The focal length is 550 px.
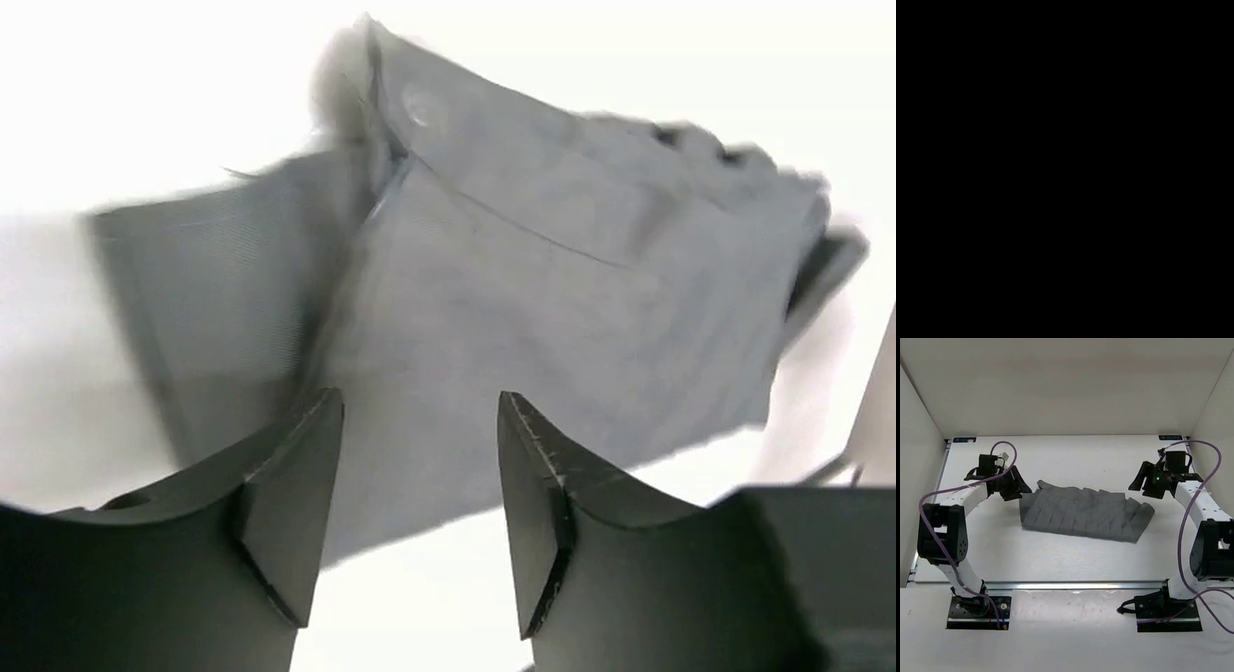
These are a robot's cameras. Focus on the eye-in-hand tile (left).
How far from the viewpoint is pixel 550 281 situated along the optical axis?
246mm

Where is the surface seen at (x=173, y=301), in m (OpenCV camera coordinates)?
(-0.081, -0.012, 0.169)

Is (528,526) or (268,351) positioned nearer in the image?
(528,526)

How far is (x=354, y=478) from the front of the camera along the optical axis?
222 millimetres

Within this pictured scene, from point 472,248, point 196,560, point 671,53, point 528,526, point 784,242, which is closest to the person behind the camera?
point 196,560

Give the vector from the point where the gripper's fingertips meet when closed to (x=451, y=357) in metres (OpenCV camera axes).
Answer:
(0.011, -0.011, 0.078)

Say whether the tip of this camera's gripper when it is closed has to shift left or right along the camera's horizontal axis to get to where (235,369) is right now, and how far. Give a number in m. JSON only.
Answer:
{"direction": "left", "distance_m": 0.063}

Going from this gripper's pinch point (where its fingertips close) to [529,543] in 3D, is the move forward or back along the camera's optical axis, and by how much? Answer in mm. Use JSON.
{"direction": "back", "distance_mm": 53}

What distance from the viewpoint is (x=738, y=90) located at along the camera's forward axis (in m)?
0.313

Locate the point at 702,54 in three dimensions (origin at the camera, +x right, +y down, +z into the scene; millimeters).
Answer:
(139, -150, 285)

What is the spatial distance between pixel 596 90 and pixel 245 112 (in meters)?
0.161

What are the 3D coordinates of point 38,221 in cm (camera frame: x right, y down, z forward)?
(-10.9, -3.3, 14.9)

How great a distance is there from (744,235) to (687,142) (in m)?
0.092

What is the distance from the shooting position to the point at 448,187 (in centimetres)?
19.7

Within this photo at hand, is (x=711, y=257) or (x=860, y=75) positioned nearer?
(x=711, y=257)

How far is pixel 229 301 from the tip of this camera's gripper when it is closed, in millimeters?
74

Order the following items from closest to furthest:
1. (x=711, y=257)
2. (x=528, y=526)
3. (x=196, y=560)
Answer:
(x=196, y=560), (x=528, y=526), (x=711, y=257)

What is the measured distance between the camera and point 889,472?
0.680 meters

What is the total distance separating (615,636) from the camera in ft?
0.197

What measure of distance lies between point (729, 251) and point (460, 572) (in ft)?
0.821

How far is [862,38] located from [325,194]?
1.347ft

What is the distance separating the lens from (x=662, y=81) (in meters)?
0.273

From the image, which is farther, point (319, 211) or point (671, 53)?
point (671, 53)

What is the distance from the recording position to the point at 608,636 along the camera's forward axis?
6.2 cm

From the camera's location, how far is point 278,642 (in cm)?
9.6

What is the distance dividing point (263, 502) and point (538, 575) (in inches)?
1.79

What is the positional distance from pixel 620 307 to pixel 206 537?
0.254 meters
